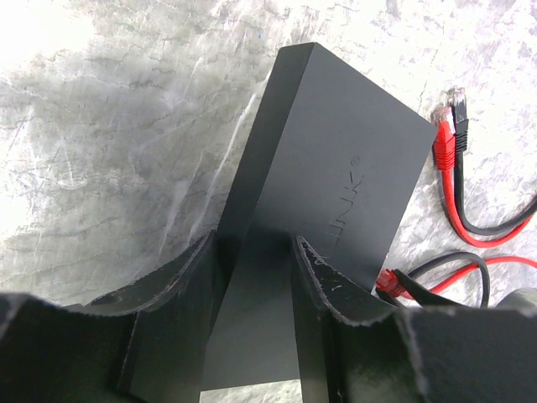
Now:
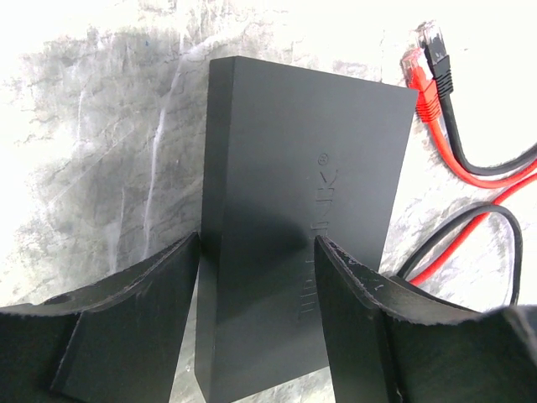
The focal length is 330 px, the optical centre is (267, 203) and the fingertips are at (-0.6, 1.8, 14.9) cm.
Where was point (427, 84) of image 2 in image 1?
[449, 137]
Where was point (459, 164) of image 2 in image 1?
[458, 214]
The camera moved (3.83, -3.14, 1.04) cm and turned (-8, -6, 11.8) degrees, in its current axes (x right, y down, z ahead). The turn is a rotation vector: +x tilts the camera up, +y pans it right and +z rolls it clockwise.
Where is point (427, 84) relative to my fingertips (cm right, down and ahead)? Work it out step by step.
Match in image 1: (449, 137)
Lens distortion: small
Corrected for the turn = (449, 137) rotated by (8, 6, -11.8) degrees = (482, 37)
Shift in x = 482 - 427 = 55 px
Pixels from centre = 482 - 267 = 215 px
Depth = (focal length * move right - pixels from centre * move ahead) / shift = (330 * 3.83 - 215 * 1.04) / 55 = (1263.9 - 223.6) / 55 = 1040.3 / 55 = 18.9 cm
Right of the camera: about 9.3 cm
Down from the camera: about -6.9 cm
From the fingertips = (right, down, depth) - fingertips = (9.3, -6.9, 18.9) - (-0.6, 1.8, 14.9) = (9.9, -8.7, 4.0) cm
Between the fingers? no
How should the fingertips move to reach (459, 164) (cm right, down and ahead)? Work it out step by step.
Match in image 1: (458, 214)
Lens distortion: small
Corrected for the turn = (458, 214) rotated by (8, 6, -11.8) degrees = (503, 121)
Shift in x = 503 - 459 = 44 px
Pixels from centre = 503 - 267 = 236 px
Depth = (focal length * move right - pixels from centre * move ahead) / shift = (330 * 3.83 - 236 * 1.04) / 44 = (1263.9 - 245.44) / 44 = 1018.46 / 44 = 23.1 cm
Right of the camera: about 13.6 cm
Down from the camera: about -2.8 cm
From the fingertips = (right, down, depth) - fingertips = (13.6, -2.8, 23.1) - (-0.6, 1.8, 14.9) = (14.2, -4.6, 8.2) cm
Between the fingers? no
